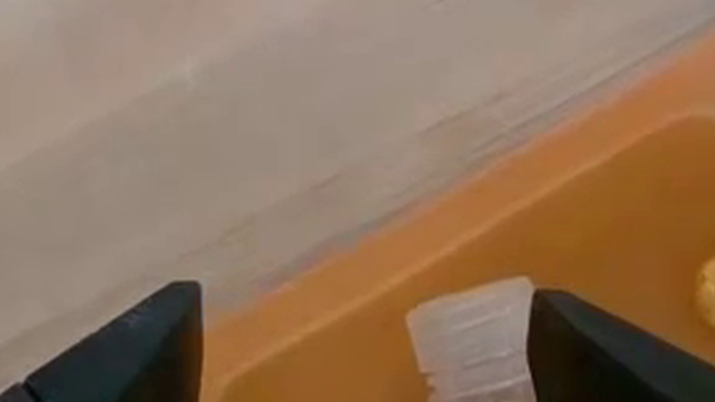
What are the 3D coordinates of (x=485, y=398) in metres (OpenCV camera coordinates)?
(0.030, 0.047, 0.194)

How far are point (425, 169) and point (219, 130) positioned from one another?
0.059 meters

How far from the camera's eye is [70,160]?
22.5 cm

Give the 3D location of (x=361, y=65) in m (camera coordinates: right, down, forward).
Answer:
(0.001, -0.038, 0.228)

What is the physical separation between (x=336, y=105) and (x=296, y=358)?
71 mm

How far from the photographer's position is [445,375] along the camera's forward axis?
193 millimetres

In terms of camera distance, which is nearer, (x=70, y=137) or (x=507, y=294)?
(x=507, y=294)

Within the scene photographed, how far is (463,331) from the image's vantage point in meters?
0.194

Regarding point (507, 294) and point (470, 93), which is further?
point (470, 93)

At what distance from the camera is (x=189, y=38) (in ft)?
0.753

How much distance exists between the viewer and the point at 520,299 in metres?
0.200

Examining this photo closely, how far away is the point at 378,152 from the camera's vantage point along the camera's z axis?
225 mm

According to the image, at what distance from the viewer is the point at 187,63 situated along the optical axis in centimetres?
22.9

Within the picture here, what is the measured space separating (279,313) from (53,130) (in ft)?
0.276

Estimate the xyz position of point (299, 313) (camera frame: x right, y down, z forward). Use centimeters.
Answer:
(-1.6, 3.1, 21.9)

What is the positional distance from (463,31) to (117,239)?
11.3 centimetres

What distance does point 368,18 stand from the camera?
230mm

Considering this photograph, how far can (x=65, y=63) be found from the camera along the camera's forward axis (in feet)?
0.751

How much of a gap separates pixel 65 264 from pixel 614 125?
15.7 cm

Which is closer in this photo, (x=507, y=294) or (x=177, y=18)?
(x=507, y=294)

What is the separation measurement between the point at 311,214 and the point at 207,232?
0.097 feet
